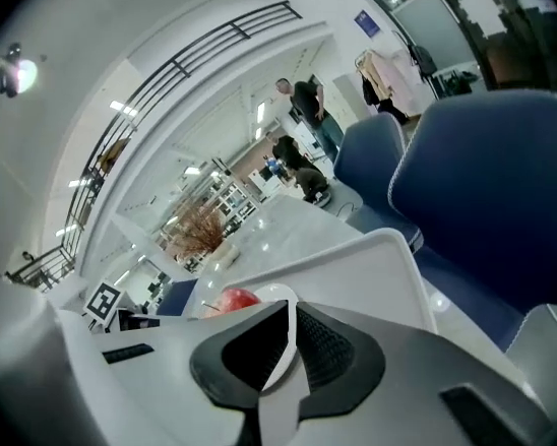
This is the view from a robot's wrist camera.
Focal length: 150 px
Operator: Need depth of the spot at [305, 183] from the camera. Use meters. Round it.
Robot: 2.5 m
Operator: Between the spot at [200, 109] and the spot at [160, 285], how far is it? Use meters. Round it.
Robot: 6.8 m
Operator: So how far away from us is the spot at [160, 285] in this picture? Use meters. Round it.
Robot: 5.5 m
Operator: Give me the range from the camera to the spot at [344, 194]. Use meters. Round it.
Robot: 1.9 m
Operator: The spot at [200, 109] vs the spot at [343, 229], which is nearer the lens?
Robot: the spot at [343, 229]
